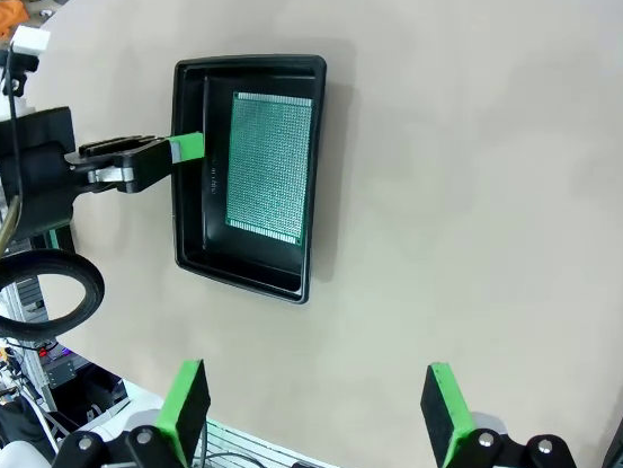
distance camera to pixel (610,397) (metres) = 0.229
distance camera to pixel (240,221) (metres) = 0.363
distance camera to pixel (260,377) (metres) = 0.406
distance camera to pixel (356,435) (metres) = 0.359
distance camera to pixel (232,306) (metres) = 0.400
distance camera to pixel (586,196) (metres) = 0.219
